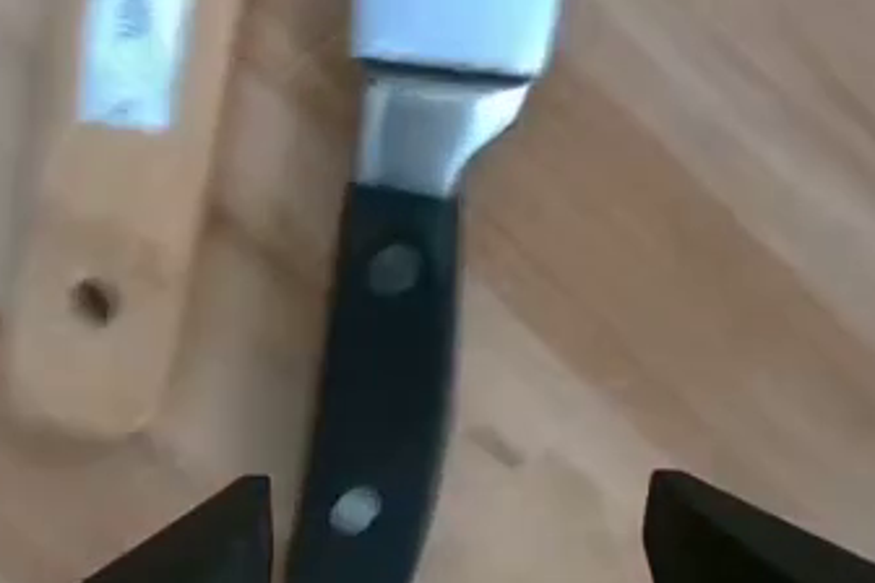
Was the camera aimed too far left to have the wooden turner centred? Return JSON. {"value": "no"}
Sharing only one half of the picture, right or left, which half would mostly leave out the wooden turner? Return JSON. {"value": "right"}
